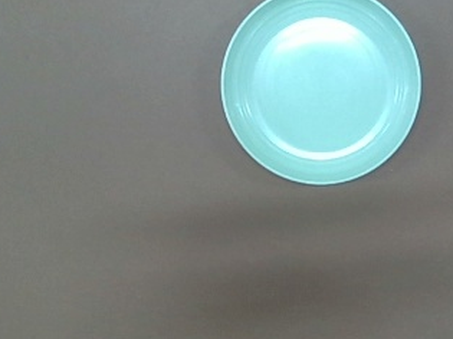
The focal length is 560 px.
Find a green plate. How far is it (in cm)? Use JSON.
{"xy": [321, 79], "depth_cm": 56.8}
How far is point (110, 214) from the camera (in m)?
0.596
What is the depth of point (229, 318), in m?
0.614
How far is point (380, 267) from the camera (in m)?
0.605
